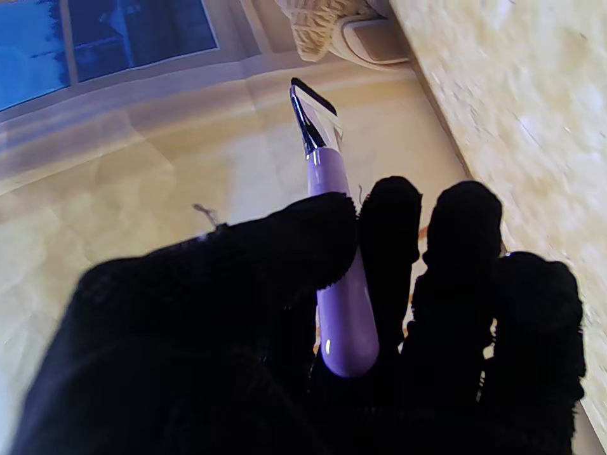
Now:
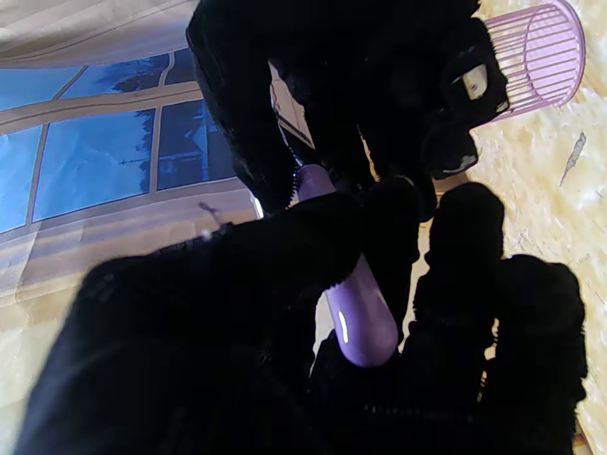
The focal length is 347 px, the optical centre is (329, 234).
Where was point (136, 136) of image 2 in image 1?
[43, 25]
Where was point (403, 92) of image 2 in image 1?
out of view
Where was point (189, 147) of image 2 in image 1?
[106, 32]
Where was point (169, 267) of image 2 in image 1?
on the gripper
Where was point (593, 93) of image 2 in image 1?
out of view
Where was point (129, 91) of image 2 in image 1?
out of view
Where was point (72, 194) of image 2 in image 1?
out of view
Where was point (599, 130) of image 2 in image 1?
out of view
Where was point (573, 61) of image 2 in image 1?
out of view
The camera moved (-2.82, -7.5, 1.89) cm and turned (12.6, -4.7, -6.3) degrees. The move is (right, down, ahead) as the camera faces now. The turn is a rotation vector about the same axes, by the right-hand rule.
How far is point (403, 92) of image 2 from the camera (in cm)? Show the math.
Same point in image 1: out of view, so can't triangulate
Depth: about 14.0 cm
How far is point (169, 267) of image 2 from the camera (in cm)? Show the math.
Same point in image 1: it moves with the camera, so can't triangulate
Depth: about 6.5 cm
